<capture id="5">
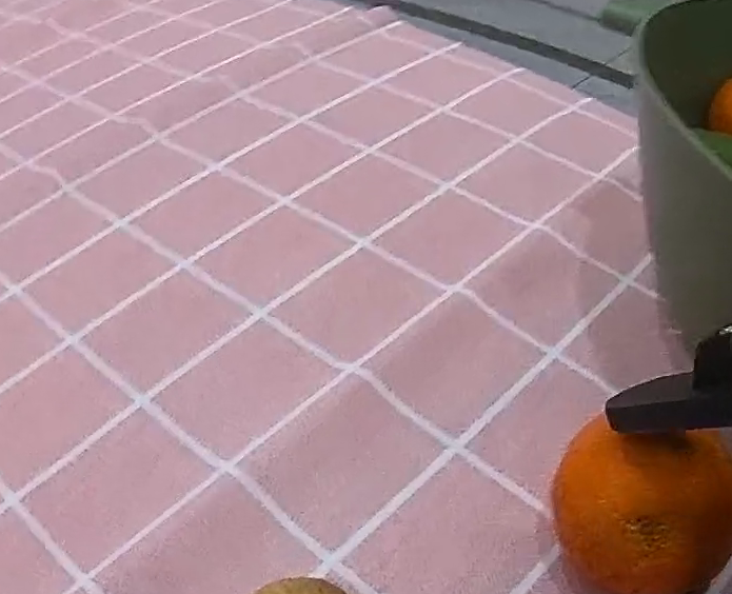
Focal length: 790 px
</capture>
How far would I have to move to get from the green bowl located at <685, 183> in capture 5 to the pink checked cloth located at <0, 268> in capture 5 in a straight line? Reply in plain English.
Looks like 0.237 m.
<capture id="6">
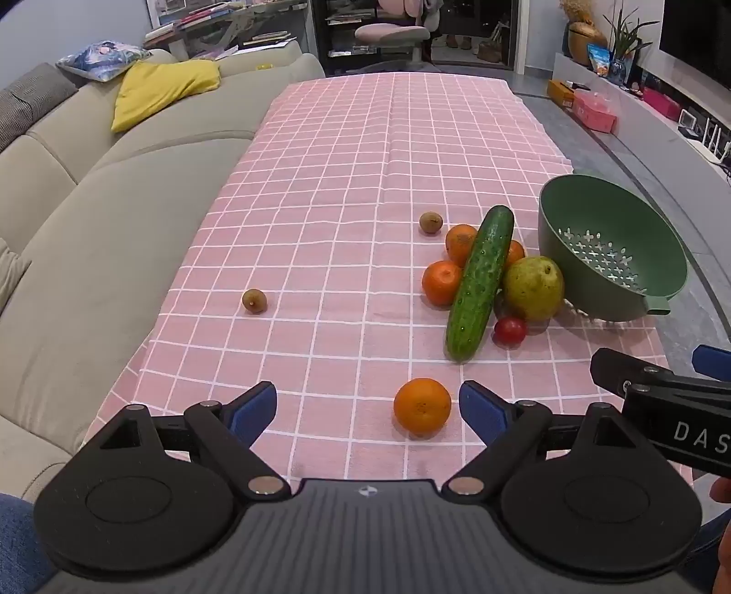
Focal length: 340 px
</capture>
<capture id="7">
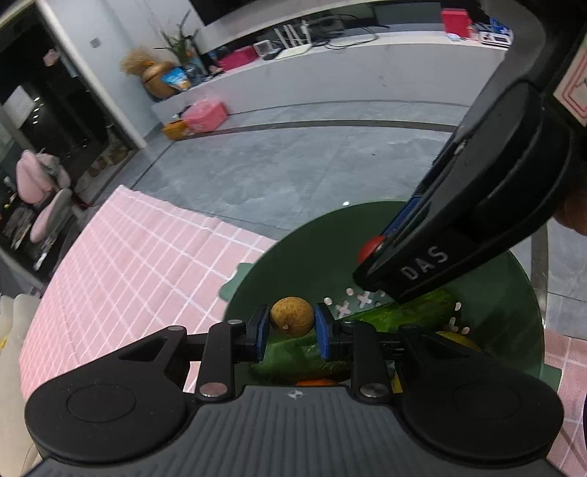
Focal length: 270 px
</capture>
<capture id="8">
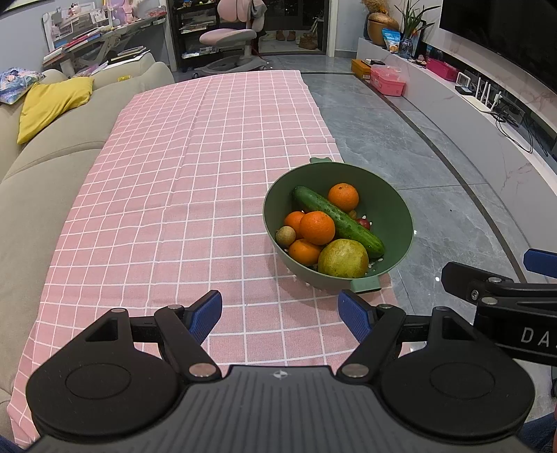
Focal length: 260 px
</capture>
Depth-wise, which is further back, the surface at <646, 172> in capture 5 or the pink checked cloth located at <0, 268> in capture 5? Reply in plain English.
the pink checked cloth located at <0, 268> in capture 5
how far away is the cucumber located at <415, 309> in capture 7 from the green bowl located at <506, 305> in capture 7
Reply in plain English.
It comes to 0.065 m.
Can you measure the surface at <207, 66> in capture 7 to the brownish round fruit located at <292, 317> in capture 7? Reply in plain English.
Best guess: 2.413 m.
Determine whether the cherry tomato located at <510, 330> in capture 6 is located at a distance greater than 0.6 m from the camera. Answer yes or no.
No.
